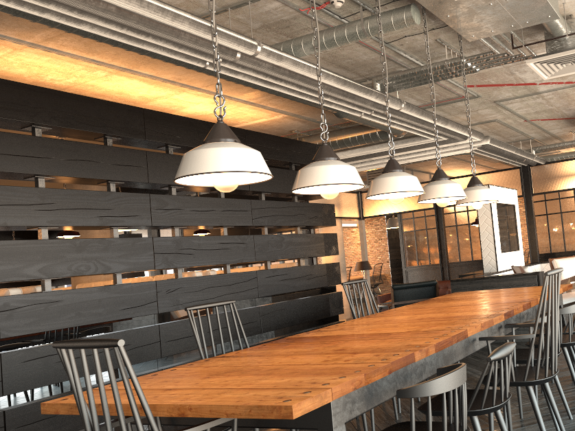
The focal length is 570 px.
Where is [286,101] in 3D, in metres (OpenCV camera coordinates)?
(0.01, -1.31, 6.91)

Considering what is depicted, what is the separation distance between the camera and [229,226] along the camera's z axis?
6.44m

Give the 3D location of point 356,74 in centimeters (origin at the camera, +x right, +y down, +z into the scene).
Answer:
(68, -145, 597)

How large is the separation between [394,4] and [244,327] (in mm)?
3608

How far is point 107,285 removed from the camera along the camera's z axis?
5.29 metres

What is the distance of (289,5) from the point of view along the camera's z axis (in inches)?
172

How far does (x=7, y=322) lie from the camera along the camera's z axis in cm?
472

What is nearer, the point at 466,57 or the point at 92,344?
the point at 92,344

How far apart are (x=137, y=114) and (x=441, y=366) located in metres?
4.02

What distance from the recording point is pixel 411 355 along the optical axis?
2270 millimetres

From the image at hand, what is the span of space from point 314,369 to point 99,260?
11.1ft

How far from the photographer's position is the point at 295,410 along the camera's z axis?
173cm

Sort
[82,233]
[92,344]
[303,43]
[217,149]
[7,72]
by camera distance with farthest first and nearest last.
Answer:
1. [82,233]
2. [7,72]
3. [303,43]
4. [217,149]
5. [92,344]

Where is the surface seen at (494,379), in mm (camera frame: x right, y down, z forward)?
(901, 744, 2421)

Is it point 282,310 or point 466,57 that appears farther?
point 282,310

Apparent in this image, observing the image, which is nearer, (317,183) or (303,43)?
(317,183)

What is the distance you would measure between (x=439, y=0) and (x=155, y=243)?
3.31 meters

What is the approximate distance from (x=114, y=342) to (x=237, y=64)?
3105 mm

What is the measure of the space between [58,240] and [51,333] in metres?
0.69

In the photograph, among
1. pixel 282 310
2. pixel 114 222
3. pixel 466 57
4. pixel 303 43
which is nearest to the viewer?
pixel 303 43

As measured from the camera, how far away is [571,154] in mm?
10491

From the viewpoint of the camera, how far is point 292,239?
7.04m

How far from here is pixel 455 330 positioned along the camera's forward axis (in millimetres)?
2738
